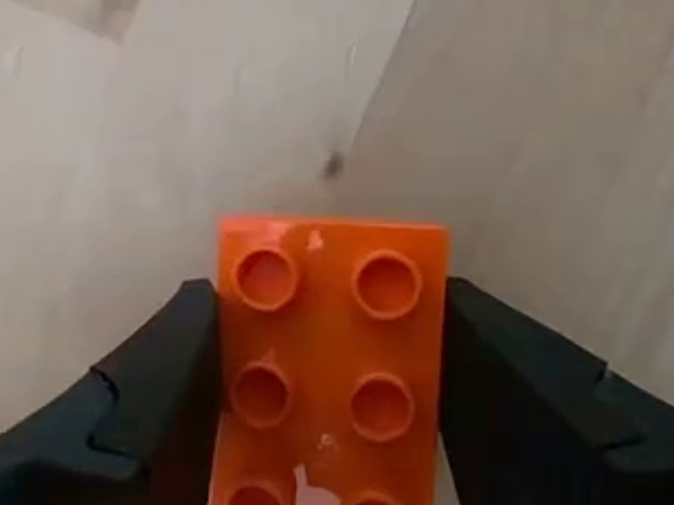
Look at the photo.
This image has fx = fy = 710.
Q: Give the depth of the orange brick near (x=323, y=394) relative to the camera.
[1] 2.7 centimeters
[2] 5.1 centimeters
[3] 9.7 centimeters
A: 3
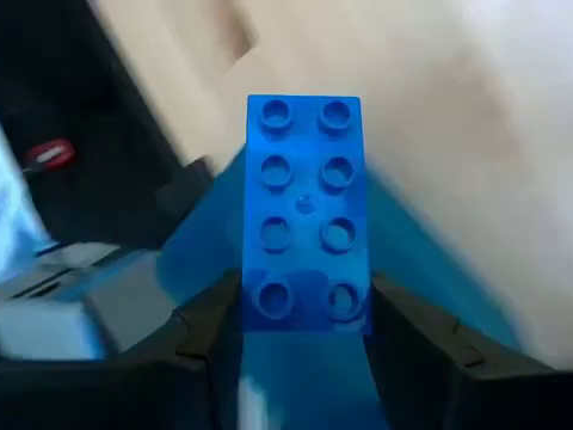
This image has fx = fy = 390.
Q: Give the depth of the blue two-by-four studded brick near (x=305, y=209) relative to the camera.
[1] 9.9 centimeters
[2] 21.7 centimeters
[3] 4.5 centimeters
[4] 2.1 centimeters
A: 1
